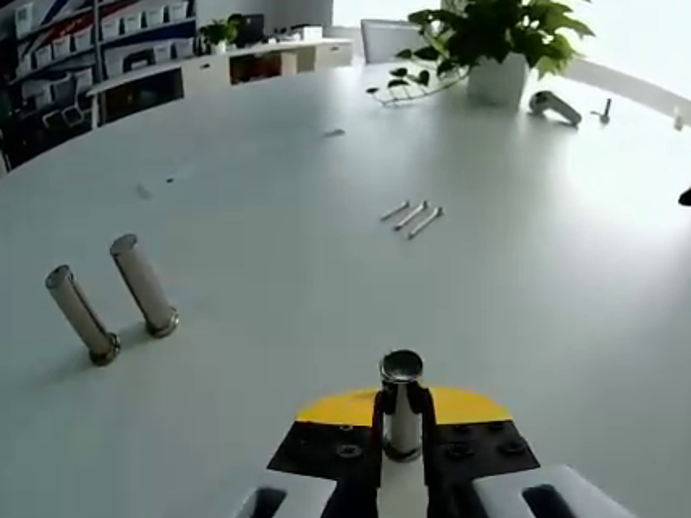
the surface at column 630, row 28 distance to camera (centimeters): 116
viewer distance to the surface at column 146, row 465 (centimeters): 13
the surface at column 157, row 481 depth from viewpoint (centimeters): 12
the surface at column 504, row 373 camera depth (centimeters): 17
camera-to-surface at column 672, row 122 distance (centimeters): 88
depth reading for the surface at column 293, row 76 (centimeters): 92
